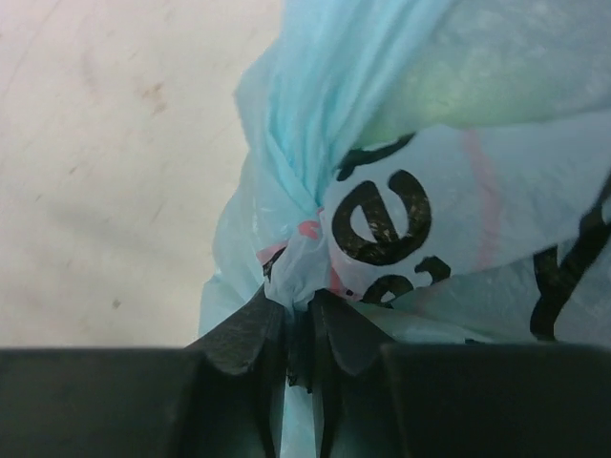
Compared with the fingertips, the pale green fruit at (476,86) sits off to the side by 8 cm right.
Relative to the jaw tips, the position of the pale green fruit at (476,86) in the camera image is higher.
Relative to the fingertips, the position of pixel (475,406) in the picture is lower.
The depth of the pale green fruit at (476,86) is 18 cm.
